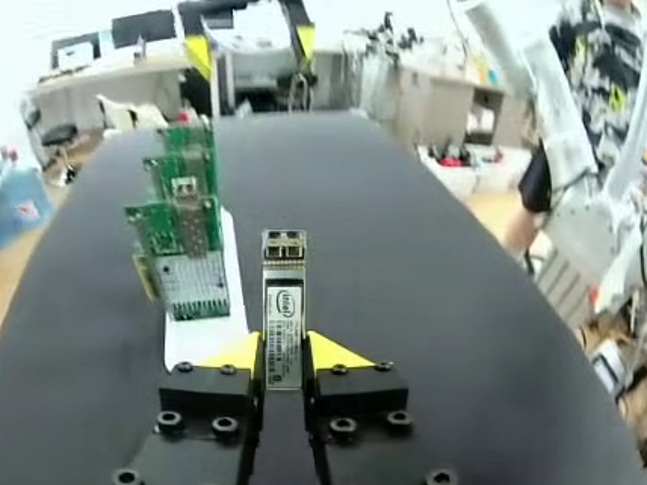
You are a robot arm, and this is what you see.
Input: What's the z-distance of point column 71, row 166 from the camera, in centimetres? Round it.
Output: ~187 cm
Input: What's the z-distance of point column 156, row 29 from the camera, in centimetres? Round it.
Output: ~197 cm
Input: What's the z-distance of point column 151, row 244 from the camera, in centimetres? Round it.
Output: ~20 cm
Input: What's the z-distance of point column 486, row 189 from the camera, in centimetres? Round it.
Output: ~208 cm
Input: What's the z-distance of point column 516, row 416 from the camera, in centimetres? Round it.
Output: ~23 cm
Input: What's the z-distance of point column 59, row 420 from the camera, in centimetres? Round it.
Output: ~17 cm
